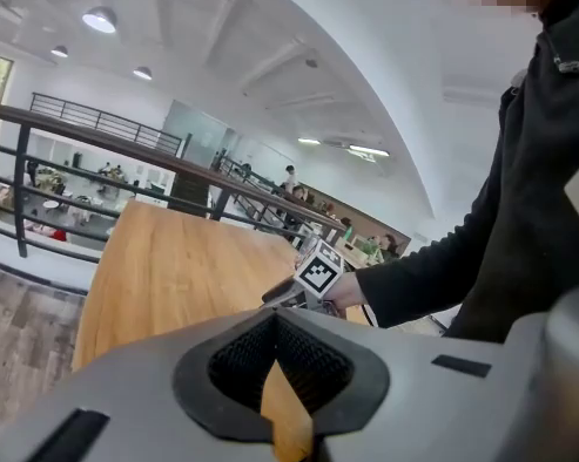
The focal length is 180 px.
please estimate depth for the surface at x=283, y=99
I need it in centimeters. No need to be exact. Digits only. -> 365
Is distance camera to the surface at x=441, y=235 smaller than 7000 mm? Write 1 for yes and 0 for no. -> 1
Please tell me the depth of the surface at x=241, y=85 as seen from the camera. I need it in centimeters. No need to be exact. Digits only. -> 355
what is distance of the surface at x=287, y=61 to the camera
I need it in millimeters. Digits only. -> 2380
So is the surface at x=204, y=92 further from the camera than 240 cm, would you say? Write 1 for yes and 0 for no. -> 1
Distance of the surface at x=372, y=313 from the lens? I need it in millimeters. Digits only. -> 326
